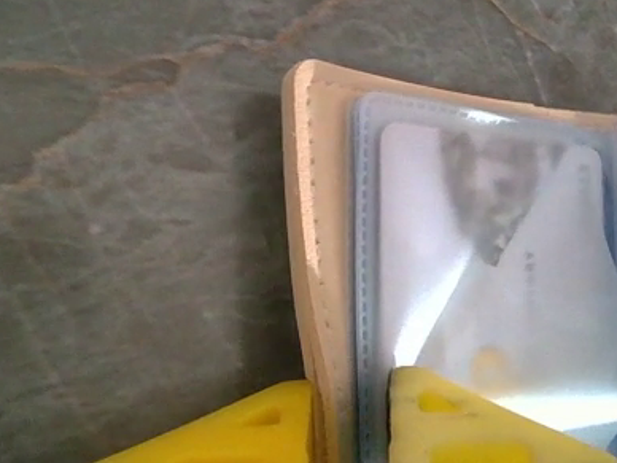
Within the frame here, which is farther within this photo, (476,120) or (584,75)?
(584,75)

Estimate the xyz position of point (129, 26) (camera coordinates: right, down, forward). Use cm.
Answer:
(-2.7, -3.1, 9.4)

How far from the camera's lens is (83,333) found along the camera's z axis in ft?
0.290

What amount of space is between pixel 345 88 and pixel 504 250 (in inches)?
1.55

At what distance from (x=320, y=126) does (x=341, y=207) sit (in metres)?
0.013

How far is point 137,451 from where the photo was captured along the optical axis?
0.244 ft

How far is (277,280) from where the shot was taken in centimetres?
10.1

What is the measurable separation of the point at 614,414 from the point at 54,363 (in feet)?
0.319

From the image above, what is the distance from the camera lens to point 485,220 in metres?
0.106

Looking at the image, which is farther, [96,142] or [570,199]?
[570,199]

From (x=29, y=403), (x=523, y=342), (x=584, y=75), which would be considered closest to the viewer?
(x=29, y=403)

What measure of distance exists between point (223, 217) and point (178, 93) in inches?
0.80

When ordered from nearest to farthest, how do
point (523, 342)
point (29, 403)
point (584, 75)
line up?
point (29, 403) → point (523, 342) → point (584, 75)

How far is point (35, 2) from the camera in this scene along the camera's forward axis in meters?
0.089

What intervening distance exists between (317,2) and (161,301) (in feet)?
0.190

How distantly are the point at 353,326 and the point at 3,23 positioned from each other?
66 mm

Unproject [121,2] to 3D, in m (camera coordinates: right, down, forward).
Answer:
(-0.028, -0.035, 0.094)

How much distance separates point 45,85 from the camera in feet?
0.290

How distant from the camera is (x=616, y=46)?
0.146 metres

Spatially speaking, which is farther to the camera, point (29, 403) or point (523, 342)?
point (523, 342)

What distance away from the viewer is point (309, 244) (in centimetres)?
9.6

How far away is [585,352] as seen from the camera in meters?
0.114

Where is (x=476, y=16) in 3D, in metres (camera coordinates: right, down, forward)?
(0.035, -0.045, 0.126)
